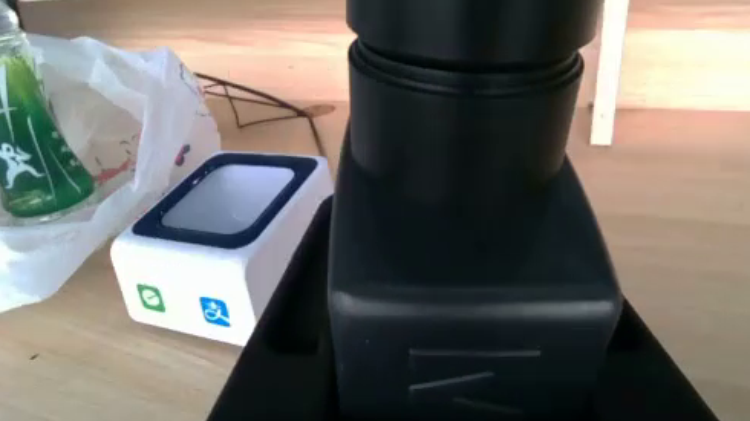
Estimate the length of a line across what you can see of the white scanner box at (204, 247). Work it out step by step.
True size ~ 13.0 cm
Opposite edges: (160, 325), (259, 153)
Size in the image = sqrt((259 - 160)**2 + (325 - 153)**2) = 198 px
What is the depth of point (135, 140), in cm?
52.7
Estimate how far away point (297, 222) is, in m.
0.299
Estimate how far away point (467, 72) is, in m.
0.064
